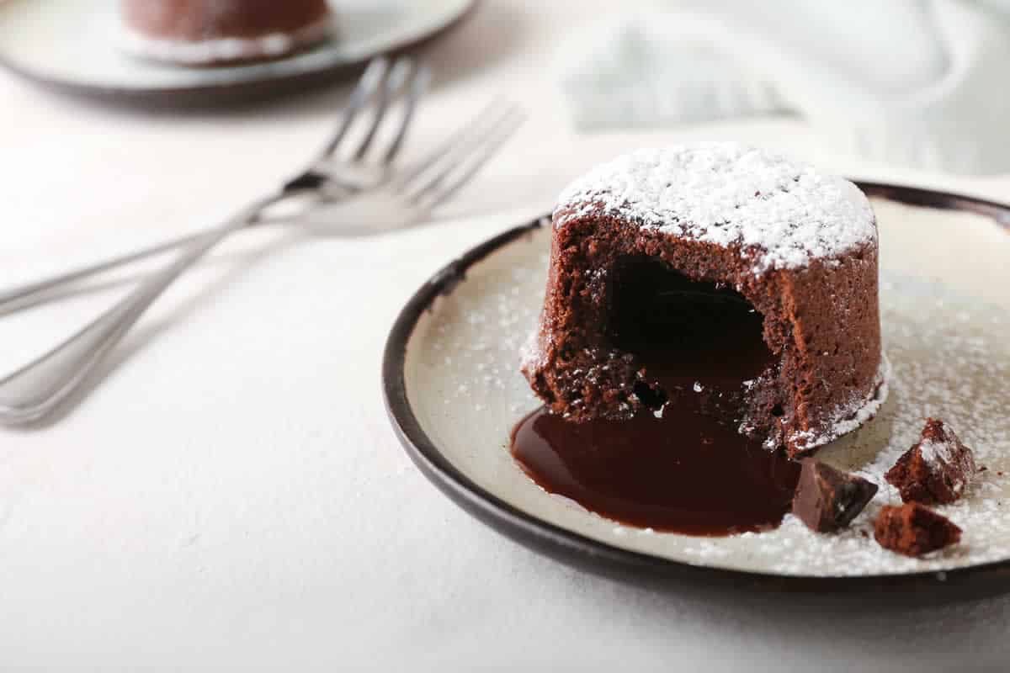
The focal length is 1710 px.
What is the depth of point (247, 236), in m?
0.483
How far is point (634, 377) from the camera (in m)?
0.372
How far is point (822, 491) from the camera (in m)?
0.317
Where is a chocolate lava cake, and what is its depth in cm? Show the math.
Position in the image: (714, 294)
Edge pixels: (550, 273), (878, 316)
Span in the image = √((878 - 550)² + (316 - 273)²) = 331 px
Actual span ≈ 7.0 cm
Distance from the camera = focal length · actual span / span in the image = 1710 · 7.0 / 331 = 36.2 cm
